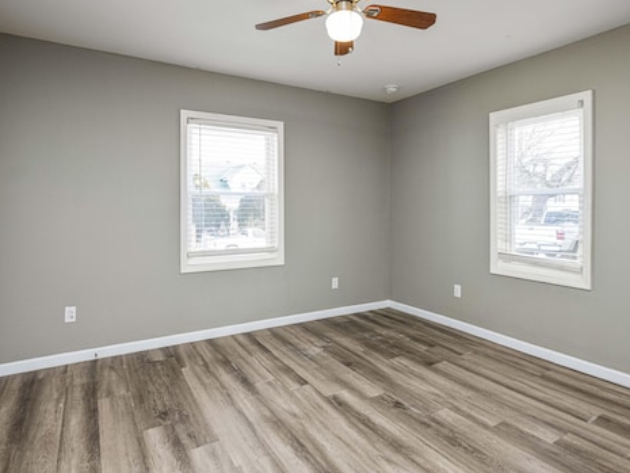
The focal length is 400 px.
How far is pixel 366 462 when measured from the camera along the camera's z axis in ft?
6.90

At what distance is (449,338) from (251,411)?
87.4 inches

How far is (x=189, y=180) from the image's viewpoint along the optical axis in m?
3.84

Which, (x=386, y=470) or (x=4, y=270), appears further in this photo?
(x=4, y=270)

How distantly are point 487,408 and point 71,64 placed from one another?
4.08m

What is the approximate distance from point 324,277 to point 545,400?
2.52m

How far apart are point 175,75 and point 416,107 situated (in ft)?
8.89

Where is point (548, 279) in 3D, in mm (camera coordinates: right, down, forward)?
(2004, 366, 3442)

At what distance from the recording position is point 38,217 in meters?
3.22

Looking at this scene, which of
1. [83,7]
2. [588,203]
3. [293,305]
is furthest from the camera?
[293,305]

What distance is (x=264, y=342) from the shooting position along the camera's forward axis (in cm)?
390

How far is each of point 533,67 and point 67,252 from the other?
14.1 ft

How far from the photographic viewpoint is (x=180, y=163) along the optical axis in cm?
376

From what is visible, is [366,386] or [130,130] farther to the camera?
[130,130]

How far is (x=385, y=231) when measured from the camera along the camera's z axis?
5.16 m

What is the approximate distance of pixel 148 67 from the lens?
141 inches

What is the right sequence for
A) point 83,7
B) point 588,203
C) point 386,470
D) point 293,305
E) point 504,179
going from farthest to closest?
point 293,305 > point 504,179 > point 588,203 > point 83,7 > point 386,470

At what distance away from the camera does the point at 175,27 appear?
9.55 ft

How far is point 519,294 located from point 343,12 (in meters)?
2.91

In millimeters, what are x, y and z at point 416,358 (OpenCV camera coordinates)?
(876, 1041, 3491)

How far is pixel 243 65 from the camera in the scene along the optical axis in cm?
369

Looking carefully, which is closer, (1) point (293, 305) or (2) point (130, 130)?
(2) point (130, 130)

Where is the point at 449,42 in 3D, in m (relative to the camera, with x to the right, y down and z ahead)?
(1.09, -1.58, 3.16)
